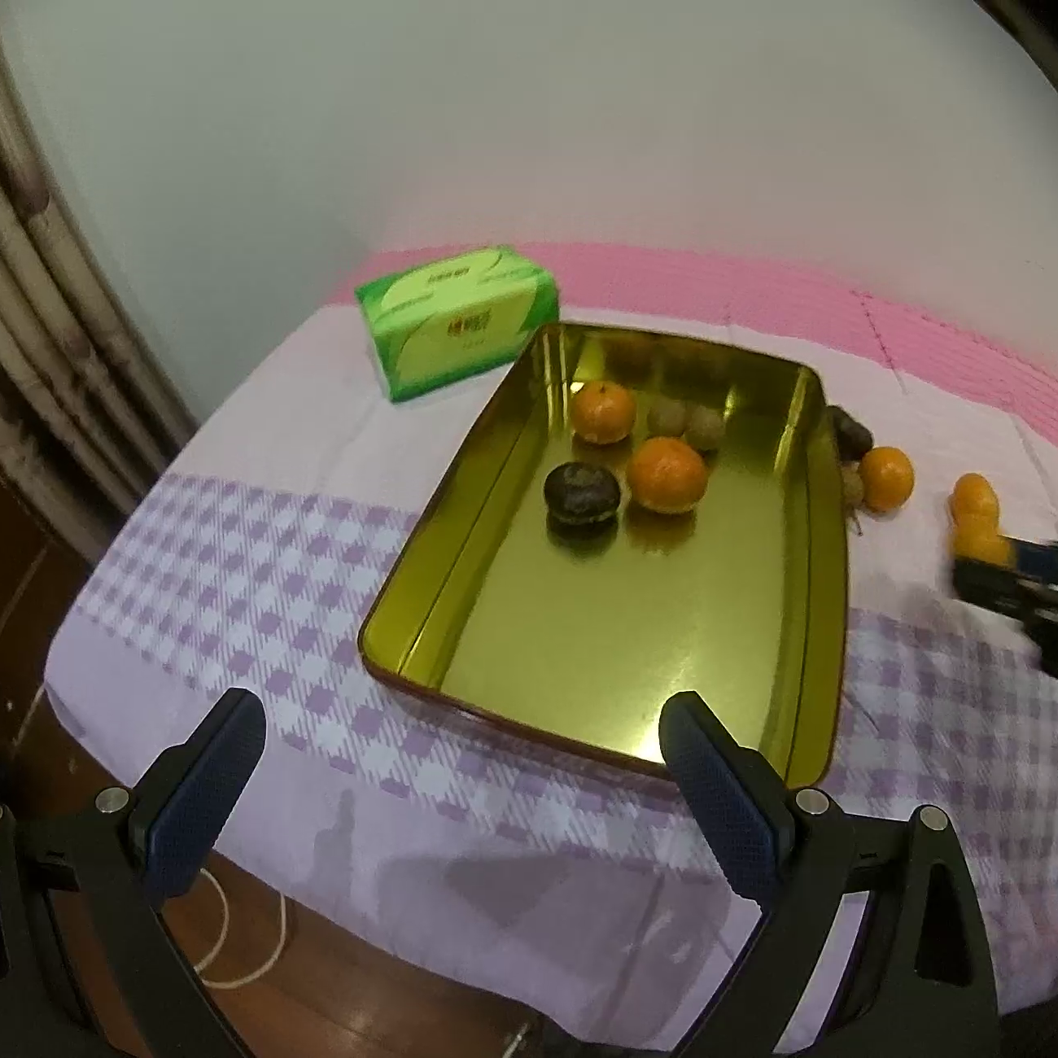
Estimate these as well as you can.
Operator: If the dark brown fruit seen at (582, 494) and the green tissue pack were each packed in a box cut exactly to size, which box would the dark brown fruit seen at (582, 494) go into, the bigger box or the smaller box?
Robot: the smaller box
Operator: If a gripper carried one of them right in front of its camera, which would leave more of the scene visible, the green tissue pack or the large orange seen at (601, 405)?
Robot: the large orange
